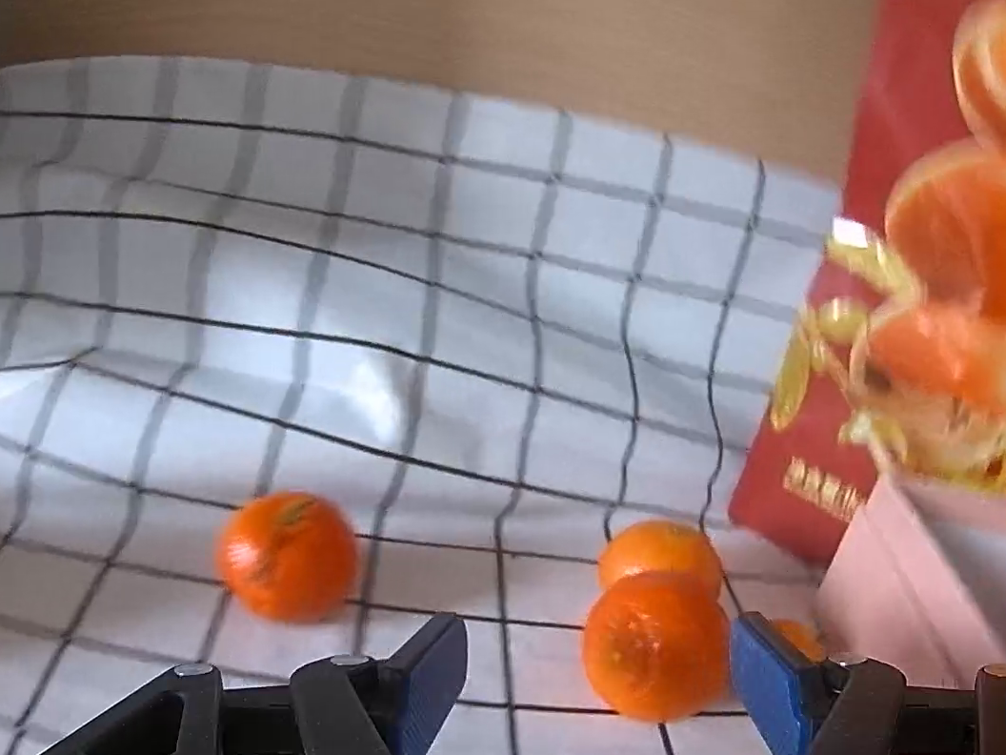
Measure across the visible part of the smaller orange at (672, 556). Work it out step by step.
Physical span ≈ 4.0 cm
Edge pixels: (603, 551), (719, 561)
Apparent span = √((719 − 603)² + (561 − 551)²) = 116 px
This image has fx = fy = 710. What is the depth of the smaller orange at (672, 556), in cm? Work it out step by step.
Distance = focal length × physical span / apparent span = 710 × 4.0 / 116 = 24.5 cm
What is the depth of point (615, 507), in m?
0.299
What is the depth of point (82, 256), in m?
0.228
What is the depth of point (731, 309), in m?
0.333
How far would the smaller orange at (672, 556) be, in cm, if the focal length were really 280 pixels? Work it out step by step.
Distance = focal length × physical span / apparent span = 280 × 4.0 / 116 = 9.7 cm
